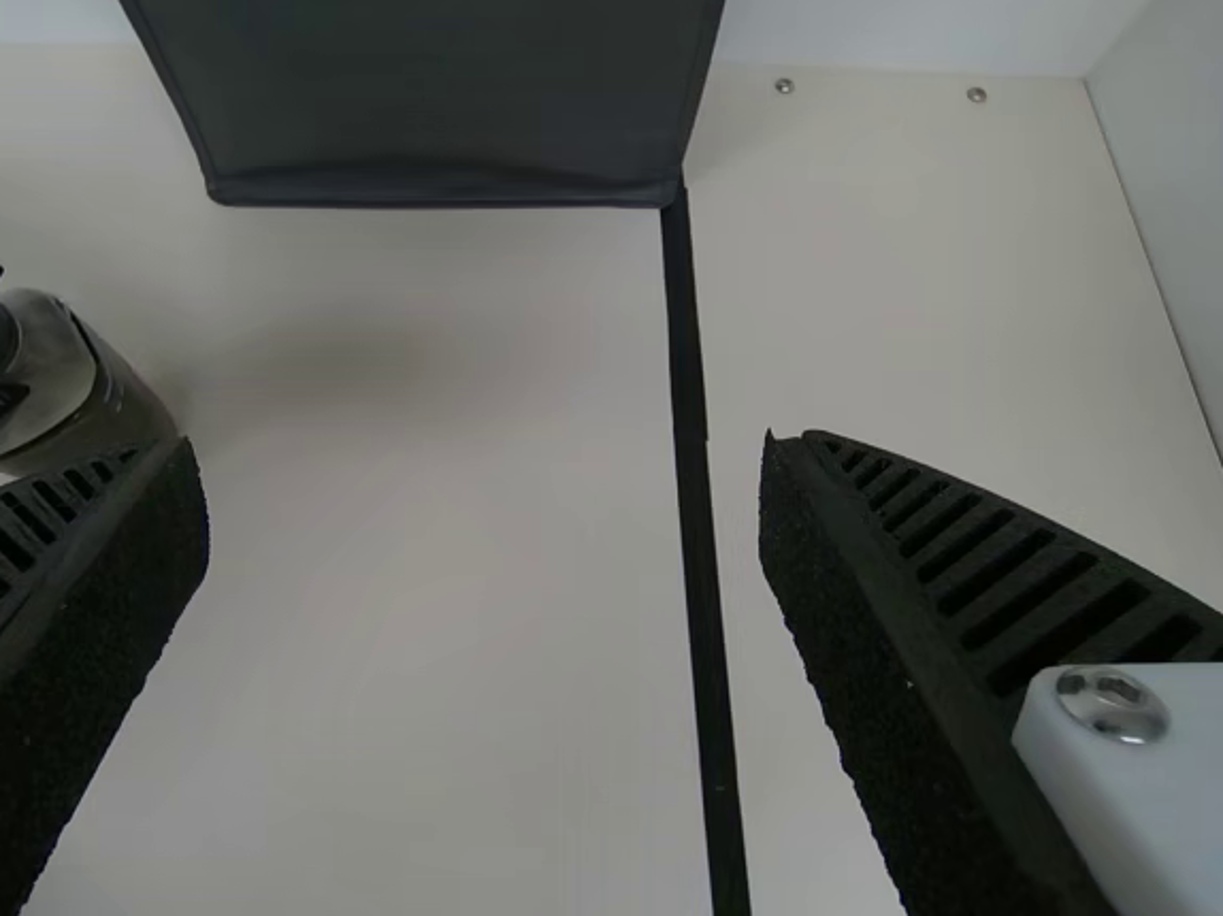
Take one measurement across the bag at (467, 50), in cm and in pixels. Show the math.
Physical size ≈ 28.9 cm
Opposite edges: (148, 50), (710, 50)
Size in pixels = 710 − 148 = 562 px
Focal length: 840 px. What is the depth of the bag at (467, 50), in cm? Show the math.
Depth = focal length × physical size / size in pixels = 840 × 28.9 / 562 = 43.2 cm
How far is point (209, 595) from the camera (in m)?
0.421
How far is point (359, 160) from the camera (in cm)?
49.6
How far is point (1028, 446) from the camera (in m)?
0.480
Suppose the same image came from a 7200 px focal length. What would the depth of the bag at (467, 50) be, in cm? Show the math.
Depth = focal length × physical size / size in pixels = 7200 × 28.9 / 562 = 370.2 cm
